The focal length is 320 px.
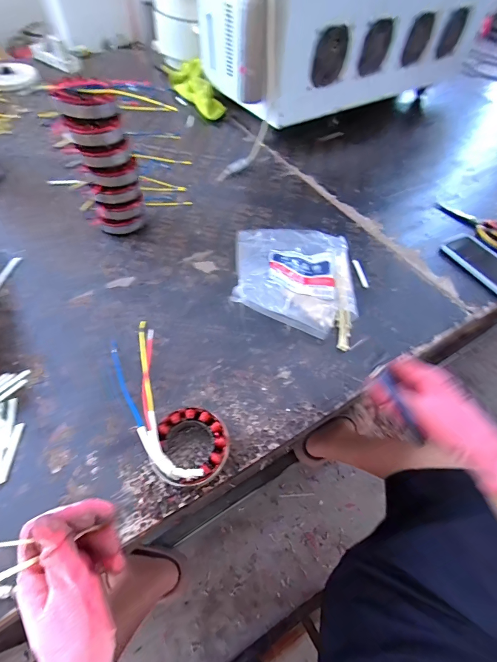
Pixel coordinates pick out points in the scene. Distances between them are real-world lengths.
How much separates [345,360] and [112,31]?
1.499 metres

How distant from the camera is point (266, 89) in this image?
0.736m

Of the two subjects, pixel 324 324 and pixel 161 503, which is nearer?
pixel 161 503

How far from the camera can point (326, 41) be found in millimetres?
740

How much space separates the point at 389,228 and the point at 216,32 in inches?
27.39

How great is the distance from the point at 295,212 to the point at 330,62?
1.362ft

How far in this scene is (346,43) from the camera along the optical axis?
0.761m

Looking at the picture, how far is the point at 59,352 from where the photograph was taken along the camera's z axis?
0.458 m

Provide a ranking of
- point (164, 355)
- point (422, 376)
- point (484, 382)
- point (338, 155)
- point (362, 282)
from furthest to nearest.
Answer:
point (484, 382)
point (338, 155)
point (362, 282)
point (164, 355)
point (422, 376)

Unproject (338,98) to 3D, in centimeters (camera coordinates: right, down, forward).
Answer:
(23.4, -60.7, 84.5)

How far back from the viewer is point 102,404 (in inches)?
16.43

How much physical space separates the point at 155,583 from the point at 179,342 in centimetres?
42.2

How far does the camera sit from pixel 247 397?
43.8cm

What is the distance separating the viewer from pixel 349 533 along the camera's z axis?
83.1 centimetres

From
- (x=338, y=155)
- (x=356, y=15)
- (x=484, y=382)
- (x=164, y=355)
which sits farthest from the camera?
(x=484, y=382)

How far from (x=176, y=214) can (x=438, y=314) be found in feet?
1.691

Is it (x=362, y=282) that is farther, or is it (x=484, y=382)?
(x=484, y=382)

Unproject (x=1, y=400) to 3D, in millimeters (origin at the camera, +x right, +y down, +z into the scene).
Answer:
(-308, 86, 404)

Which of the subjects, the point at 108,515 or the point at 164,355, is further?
the point at 164,355

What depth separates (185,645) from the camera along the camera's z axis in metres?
0.700

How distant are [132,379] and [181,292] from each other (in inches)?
6.98

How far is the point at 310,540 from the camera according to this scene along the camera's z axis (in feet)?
2.677

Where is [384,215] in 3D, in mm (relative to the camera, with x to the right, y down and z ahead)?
(285, -244, 684)
